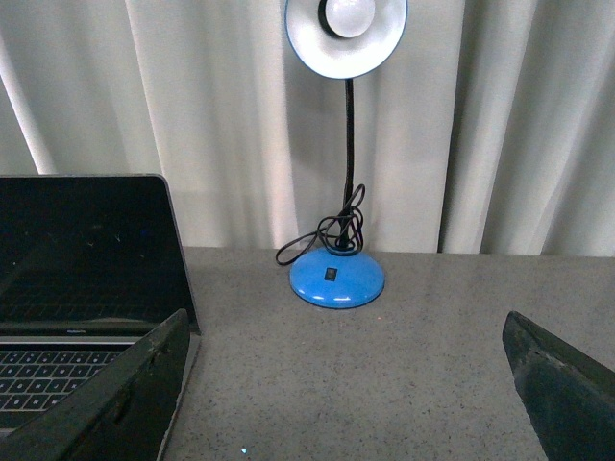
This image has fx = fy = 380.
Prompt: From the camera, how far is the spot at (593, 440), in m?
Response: 0.071 meters or so.

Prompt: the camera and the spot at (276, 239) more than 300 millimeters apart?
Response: yes

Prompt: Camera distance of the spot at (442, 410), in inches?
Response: Its depth is about 15.2 inches.

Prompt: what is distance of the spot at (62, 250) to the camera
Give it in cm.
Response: The camera is 38.9 centimeters from the spot at (62, 250).

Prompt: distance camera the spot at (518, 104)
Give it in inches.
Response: It's 21.1 inches away.

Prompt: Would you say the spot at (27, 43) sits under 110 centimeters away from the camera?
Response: yes

